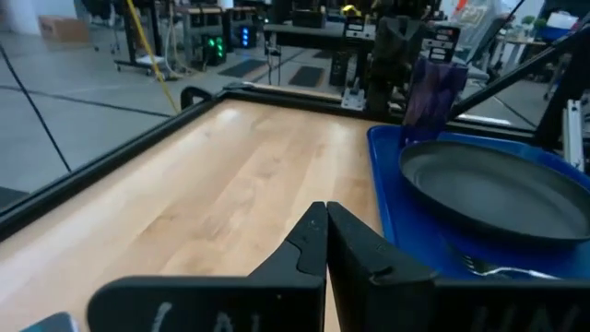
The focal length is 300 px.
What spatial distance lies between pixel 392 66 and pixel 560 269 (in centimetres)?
45.5

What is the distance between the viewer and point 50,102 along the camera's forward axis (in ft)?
9.930

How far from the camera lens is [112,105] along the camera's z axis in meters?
3.092

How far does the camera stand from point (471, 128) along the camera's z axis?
0.641 metres

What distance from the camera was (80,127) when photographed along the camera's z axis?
8.462 feet

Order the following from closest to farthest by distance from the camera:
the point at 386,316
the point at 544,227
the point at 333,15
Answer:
the point at 386,316, the point at 544,227, the point at 333,15

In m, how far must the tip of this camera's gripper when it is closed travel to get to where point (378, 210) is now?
0.292

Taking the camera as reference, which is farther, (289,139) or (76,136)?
(76,136)

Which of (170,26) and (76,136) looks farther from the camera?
(170,26)

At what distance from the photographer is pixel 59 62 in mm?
4349

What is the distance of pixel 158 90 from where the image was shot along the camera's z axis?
365.3cm

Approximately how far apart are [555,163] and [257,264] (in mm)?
556

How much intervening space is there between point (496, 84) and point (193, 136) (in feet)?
1.998

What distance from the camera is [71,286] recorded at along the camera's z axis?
252 mm

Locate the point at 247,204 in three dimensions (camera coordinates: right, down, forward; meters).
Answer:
(-0.062, 0.044, 0.373)

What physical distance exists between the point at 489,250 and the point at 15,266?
46.9 centimetres

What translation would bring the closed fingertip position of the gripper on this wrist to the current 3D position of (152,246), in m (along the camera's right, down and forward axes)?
(-0.156, 0.059, 0.189)

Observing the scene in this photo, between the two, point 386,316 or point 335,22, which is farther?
point 335,22

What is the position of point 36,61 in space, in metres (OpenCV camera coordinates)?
(-3.776, -1.557, 4.272)

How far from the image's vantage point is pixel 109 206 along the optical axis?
1.137 ft

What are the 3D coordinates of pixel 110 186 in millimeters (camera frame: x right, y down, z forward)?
(-240, 23, 379)

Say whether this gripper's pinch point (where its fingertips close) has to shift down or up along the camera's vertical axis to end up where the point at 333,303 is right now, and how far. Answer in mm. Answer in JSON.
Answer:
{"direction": "down", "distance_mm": 98}

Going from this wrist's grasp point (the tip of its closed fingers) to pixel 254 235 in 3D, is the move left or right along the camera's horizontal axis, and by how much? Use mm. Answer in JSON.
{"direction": "left", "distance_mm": 56}

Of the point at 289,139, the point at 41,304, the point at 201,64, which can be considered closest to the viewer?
the point at 41,304

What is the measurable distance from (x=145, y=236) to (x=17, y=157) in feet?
8.457

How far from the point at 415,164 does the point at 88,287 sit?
0.434 meters

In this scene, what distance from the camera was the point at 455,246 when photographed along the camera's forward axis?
1.089 ft
